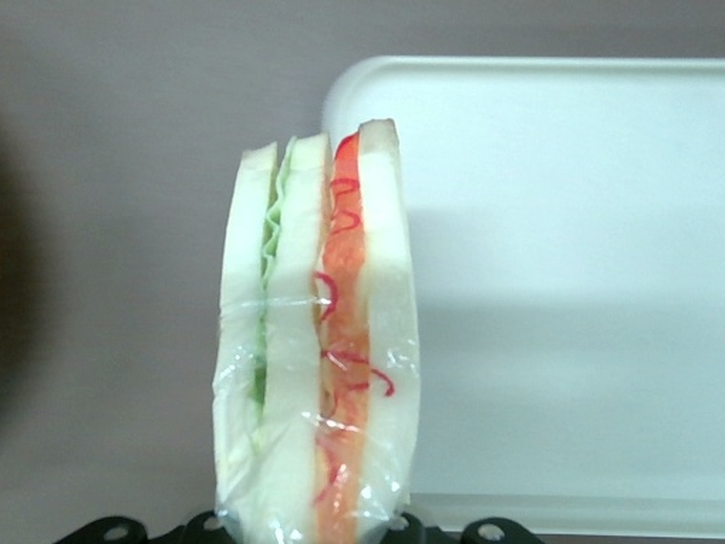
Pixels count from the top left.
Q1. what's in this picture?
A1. A gripper is holding a plastic-wrapped white-bread sandwich with green and orange-red fillings, next to a white tray on a grey surface.

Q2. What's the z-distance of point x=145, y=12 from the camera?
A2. 0.301 metres.

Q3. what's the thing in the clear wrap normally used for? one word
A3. Eating

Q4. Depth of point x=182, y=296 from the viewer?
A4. 0.317 metres.

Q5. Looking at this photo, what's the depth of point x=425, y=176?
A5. 0.303 metres.

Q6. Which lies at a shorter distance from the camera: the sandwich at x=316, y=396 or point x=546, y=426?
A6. The sandwich at x=316, y=396.

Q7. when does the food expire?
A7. I can't tell the expiry date from this photo.

